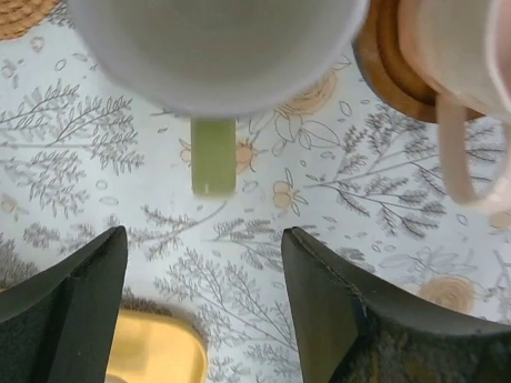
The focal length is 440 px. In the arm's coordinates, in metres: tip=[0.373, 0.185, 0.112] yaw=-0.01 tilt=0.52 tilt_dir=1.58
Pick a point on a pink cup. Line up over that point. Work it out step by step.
Pink cup: at (486, 33)
Going straight down, the gripper lands at: (207, 148)
Gap right in the image ≈ 0.092 m
Gap up in the image ≈ 0.066 m
Image right, in the arm's axes = (cos(yaw), sin(yaw)) = (cos(-0.01), sin(-0.01)) = (1.000, -0.010)
Image up, in the arm's axes = (-sin(yaw), cos(yaw)) = (0.010, 1.000)
Move = gap right × image right + gap up × image up = 0.092 × (1.000, -0.010) + 0.066 × (0.010, 1.000) = (0.093, 0.065) m
Target = tip + move = (0.373, 0.185) + (0.093, 0.065) = (0.466, 0.250) m
Length of the move = √(0.093² + 0.065²) = 0.113 m
Lined up already (within 0.02 m)? 0.113 ≥ 0.02, so no
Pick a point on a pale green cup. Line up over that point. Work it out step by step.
Pale green cup: at (213, 0)
Going straight down, the gripper lands at: (207, 148)
Gap right in the image ≈ 0.003 m
Gap up in the image ≈ 0.080 m
Image right, in the arm's axes = (cos(yaw), sin(yaw)) = (cos(-0.01), sin(-0.01)) = (1.000, -0.010)
Image up, in the arm's axes = (-sin(yaw), cos(yaw)) = (0.010, 1.000)
Move = gap right × image right + gap up × image up = 0.003 × (1.000, -0.010) + 0.080 × (0.010, 1.000) = (0.004, 0.080) m
Target = tip + move = (0.373, 0.185) + (0.004, 0.080) = (0.377, 0.265) m
Length of the move = √(0.004² + 0.080²) = 0.080 m
Lined up already (within 0.02 m)? 0.080 ≥ 0.02, so no
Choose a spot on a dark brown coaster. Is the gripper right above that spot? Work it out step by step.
Dark brown coaster: at (392, 56)
Going straight down, the gripper lands at: (207, 148)
Gap right in the image ≈ 0.096 m
Gap up in the image ≈ 0.053 m
Image right, in the arm's axes = (cos(yaw), sin(yaw)) = (cos(-0.01), sin(-0.01)) = (1.000, -0.010)
Image up, in the arm's axes = (-sin(yaw), cos(yaw)) = (0.010, 1.000)
Move = gap right × image right + gap up × image up = 0.096 × (1.000, -0.010) + 0.053 × (0.010, 1.000) = (0.097, 0.052) m
Target = tip + move = (0.373, 0.185) + (0.097, 0.052) = (0.470, 0.237) m
Length of the move = √(0.097² + 0.052²) = 0.110 m
Lined up (within 0.02 m)? 0.110 ≥ 0.02, so no
